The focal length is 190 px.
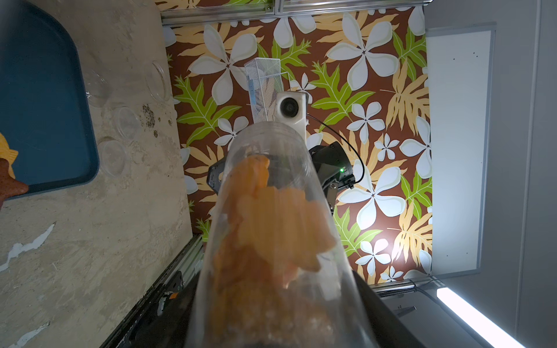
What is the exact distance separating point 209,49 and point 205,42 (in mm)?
25

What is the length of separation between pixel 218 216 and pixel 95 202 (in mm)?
365

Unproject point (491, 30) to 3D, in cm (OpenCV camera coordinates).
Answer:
(82.5, -51.1, 74.4)

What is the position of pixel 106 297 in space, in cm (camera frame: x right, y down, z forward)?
(-28.7, 19.7, 32.7)

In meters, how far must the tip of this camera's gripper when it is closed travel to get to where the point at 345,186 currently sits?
0.26

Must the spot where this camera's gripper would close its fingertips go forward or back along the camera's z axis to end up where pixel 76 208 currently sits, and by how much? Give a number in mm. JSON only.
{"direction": "forward", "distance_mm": 195}

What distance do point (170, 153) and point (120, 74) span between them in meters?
0.23

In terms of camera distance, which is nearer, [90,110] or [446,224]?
[90,110]

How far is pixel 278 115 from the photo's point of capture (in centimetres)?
23.4

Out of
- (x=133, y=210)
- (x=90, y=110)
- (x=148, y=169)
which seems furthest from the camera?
(x=148, y=169)

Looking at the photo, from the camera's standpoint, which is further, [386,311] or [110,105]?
[110,105]

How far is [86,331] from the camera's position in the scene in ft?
0.95

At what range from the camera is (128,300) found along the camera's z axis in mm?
375

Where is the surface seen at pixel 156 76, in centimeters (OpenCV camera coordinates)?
(-34.2, -25.5, 55.3)

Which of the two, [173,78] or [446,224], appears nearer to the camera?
[173,78]

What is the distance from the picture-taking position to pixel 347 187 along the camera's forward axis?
329 mm

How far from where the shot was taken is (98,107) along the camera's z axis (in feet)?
1.13

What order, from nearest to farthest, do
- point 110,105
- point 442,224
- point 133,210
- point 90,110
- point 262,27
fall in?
point 90,110 < point 110,105 < point 133,210 < point 262,27 < point 442,224

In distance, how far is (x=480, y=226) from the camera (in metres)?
0.86

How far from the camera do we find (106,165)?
35.0 cm

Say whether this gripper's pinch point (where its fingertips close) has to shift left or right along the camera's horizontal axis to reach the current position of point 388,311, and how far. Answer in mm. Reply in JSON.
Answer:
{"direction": "right", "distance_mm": 39}

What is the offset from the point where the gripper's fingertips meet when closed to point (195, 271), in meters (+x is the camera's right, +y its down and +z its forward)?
(-0.285, 0.273, 0.581)

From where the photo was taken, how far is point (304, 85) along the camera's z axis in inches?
28.48

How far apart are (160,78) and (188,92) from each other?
0.14 m

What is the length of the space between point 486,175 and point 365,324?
1.16m

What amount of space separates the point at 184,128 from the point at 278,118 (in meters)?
0.61

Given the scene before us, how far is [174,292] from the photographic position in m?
0.52
